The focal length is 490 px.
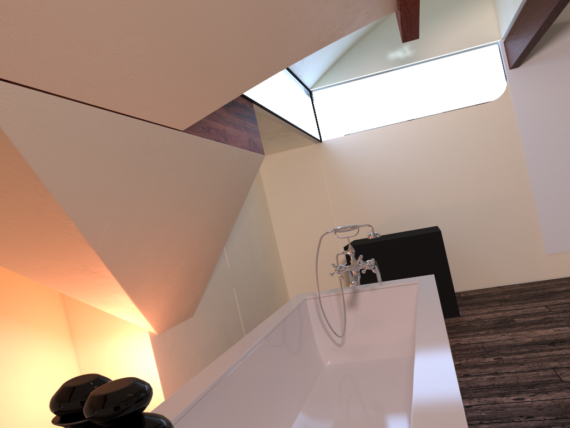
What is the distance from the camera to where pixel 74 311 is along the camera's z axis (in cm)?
309

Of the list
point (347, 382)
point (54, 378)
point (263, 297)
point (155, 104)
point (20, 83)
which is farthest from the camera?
point (263, 297)

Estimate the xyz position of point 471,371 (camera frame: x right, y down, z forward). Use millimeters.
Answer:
(1126, 835, 2982)

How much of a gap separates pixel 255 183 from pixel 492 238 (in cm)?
263

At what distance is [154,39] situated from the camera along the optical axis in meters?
1.50

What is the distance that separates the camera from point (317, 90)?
5.64 meters

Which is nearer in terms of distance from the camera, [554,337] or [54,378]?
[54,378]

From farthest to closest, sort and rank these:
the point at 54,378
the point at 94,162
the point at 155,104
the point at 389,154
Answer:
1. the point at 389,154
2. the point at 54,378
3. the point at 155,104
4. the point at 94,162

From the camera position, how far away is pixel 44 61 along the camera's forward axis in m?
1.26

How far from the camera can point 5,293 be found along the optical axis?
2.70 m

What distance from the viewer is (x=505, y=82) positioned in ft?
16.9

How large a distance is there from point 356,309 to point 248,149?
3.74 ft

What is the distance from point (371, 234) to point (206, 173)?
90 cm

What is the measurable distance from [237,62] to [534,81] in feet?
13.8

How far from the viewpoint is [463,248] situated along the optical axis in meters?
5.31

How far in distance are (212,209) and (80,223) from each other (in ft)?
3.81

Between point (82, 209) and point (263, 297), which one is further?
point (263, 297)

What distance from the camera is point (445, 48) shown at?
526cm

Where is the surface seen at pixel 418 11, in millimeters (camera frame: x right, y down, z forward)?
(707, -1172, 2603)

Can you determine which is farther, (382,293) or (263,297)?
(263,297)

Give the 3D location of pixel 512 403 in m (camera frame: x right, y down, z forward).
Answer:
(1.14, 0.85, 2.47)

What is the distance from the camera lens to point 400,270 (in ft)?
14.5

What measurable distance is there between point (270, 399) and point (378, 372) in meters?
0.71
